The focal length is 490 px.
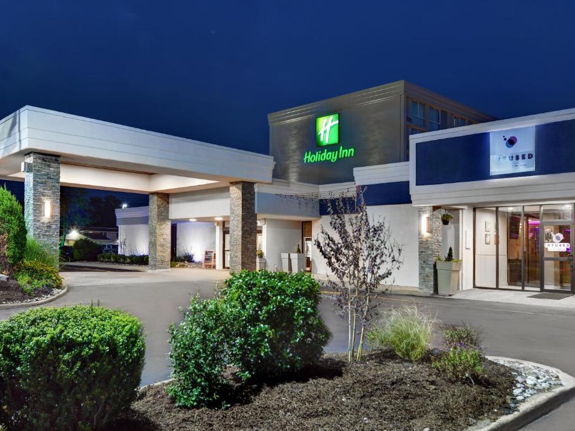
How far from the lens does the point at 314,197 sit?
86.1 feet

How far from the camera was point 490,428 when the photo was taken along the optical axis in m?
4.39

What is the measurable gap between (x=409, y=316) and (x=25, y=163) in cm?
1584

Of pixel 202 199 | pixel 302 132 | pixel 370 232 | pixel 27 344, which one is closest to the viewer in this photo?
pixel 27 344

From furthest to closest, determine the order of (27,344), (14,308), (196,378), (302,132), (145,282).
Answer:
(302,132) > (145,282) > (14,308) > (196,378) > (27,344)

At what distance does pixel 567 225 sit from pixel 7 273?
59.6 feet

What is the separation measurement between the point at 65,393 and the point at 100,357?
1.08ft

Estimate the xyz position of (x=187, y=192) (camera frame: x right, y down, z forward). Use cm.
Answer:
(-563, -129, 2751)

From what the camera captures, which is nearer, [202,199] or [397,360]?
[397,360]

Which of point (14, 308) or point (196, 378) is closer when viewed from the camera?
point (196, 378)

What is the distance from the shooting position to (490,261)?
18486 millimetres

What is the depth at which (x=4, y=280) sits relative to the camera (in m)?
14.3

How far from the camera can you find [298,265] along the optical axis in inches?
1017

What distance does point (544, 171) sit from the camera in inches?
595

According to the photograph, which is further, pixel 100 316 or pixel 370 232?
pixel 370 232

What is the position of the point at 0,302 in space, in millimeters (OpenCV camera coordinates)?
(-7461, 2248, 12603)

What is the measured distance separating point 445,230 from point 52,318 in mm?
16704

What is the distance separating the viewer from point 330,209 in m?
5.79

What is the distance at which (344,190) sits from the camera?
25156mm

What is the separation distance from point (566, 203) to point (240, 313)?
49.8ft

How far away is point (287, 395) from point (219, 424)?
2.85ft

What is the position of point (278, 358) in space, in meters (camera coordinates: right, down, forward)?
(-0.10, 1.54, 5.23)

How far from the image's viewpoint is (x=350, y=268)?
688cm
